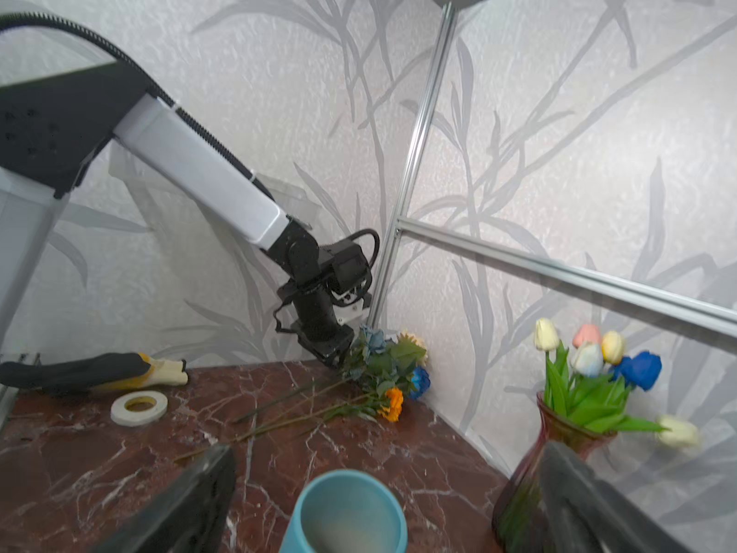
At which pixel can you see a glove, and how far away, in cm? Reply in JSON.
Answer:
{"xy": [92, 371], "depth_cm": 51.8}

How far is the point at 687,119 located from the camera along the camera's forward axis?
1.508ft

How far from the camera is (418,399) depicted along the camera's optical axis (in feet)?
2.524

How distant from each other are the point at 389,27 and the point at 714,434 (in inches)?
38.82

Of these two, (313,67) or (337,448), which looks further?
(313,67)

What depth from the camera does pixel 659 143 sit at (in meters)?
0.484

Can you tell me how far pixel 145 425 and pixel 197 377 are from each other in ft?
0.476

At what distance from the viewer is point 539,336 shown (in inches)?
17.23

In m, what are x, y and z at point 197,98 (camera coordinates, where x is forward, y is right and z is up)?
(0.625, -0.329, 0.324)

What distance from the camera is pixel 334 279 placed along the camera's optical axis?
0.479m

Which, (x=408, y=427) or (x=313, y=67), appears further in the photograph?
(x=313, y=67)

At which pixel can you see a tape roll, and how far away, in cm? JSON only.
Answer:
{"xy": [139, 407], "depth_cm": 53.1}

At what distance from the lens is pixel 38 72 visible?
509mm

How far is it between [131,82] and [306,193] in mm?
512

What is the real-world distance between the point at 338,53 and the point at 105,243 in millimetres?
621

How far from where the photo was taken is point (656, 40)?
49.7 cm

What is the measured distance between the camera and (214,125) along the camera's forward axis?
65.1 centimetres

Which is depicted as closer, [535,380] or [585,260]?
[585,260]

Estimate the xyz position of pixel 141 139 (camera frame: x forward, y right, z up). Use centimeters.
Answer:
(30.7, -21.4, 12.1)
